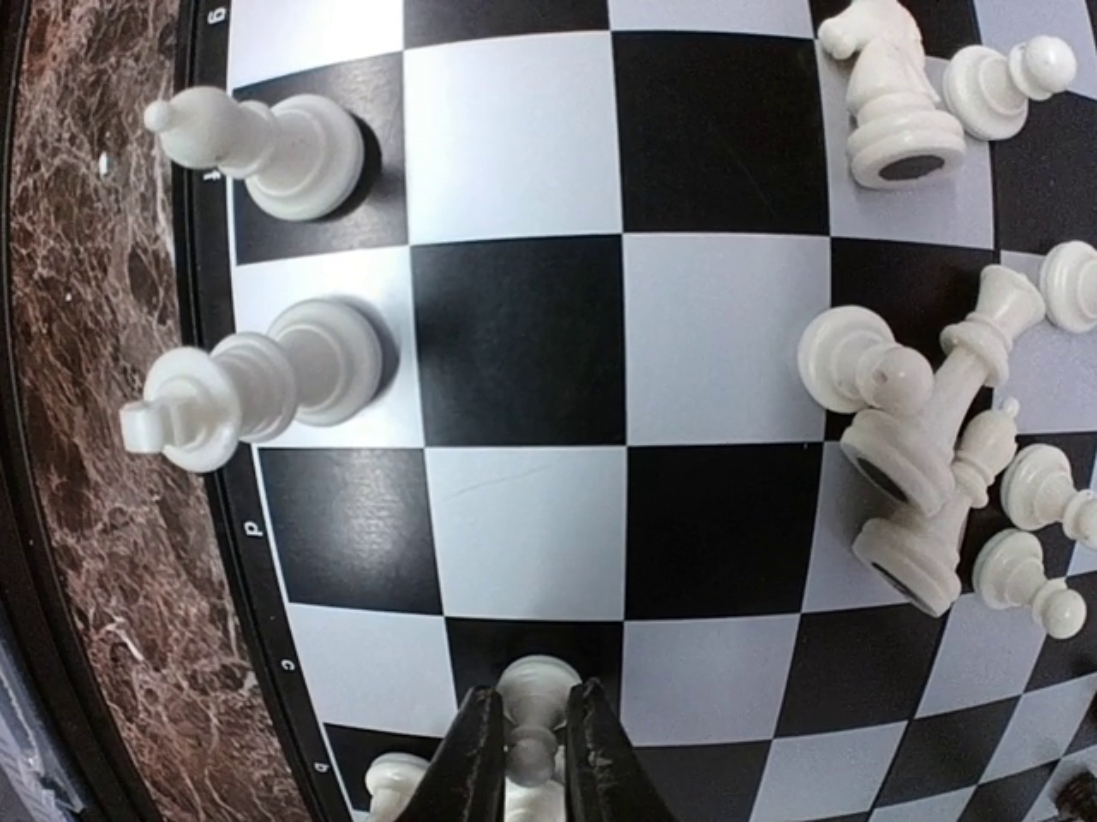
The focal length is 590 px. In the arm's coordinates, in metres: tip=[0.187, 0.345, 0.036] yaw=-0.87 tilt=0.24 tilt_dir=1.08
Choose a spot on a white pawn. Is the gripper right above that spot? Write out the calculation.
White pawn: pixel (540, 673)
Where the gripper would land: (538, 684)
Error right in the image ~ 0.001 m
Error up in the image ~ 0.007 m
Image right, in the arm's axes = (cos(yaw), sin(yaw)) = (cos(-0.87), sin(-0.87)) = (0.645, -0.764)
Image up, in the arm's axes = (-sin(yaw), cos(yaw)) = (0.764, 0.645)
Move = error right * image right + error up * image up = 0.001 * (0.645, -0.764) + 0.007 * (0.764, 0.645) = (0.006, 0.004) m
Target = tip + move = (0.187, 0.345) + (0.006, 0.004) = (0.193, 0.349) m
Length of the move = sqrt(0.006**2 + 0.004**2) = 0.007 m
Lined up (within 0.02 m)? 0.007 < 0.02, so yes
